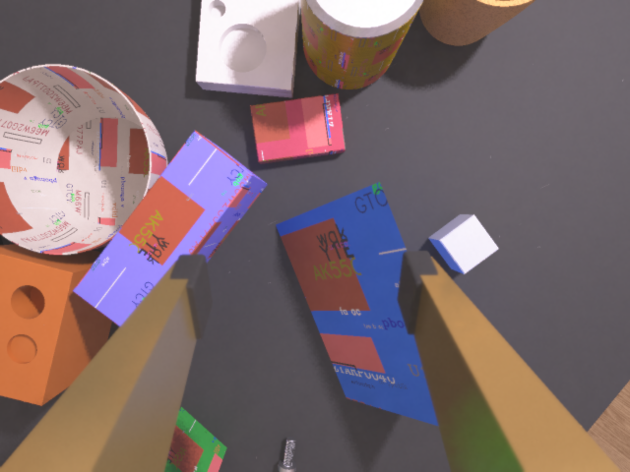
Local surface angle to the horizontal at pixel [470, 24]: 85°
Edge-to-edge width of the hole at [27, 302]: 2 cm
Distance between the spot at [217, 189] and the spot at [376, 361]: 16 cm
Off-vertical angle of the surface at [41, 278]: 90°
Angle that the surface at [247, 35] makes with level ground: 0°
